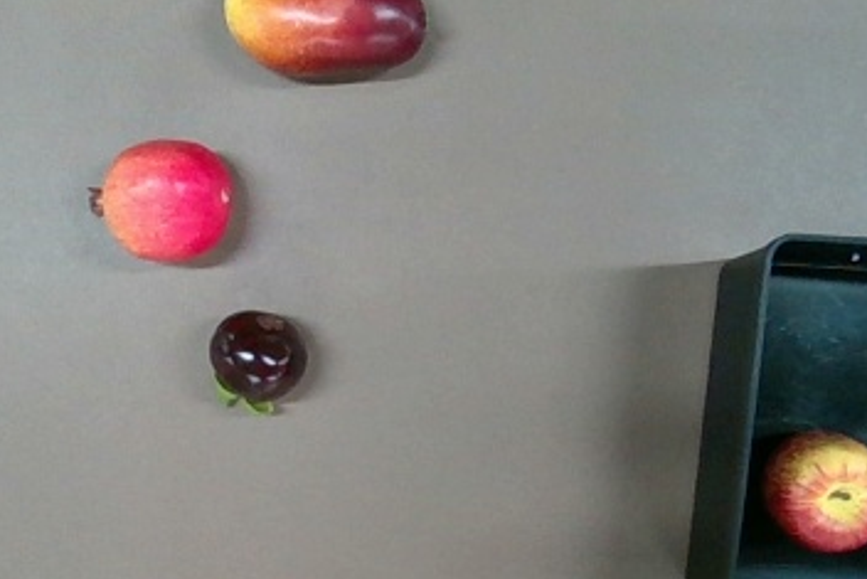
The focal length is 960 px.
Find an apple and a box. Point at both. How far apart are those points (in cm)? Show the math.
Apple: pixel (823, 484), depth ~ 56.9 cm
Box: pixel (836, 336), depth ~ 61.9 cm
Offset across the image ~ 10.0 cm
Depth offset = 61.9 - 56.9 = 5.0 cm
Straight-line distance = sqrt(offset across the image**2 + depth offset**2) = sqrt(10.0**2 + 5.0**2) = 11.2 cm
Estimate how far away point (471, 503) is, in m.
0.651
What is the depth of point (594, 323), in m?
0.628
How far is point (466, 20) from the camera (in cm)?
60.4
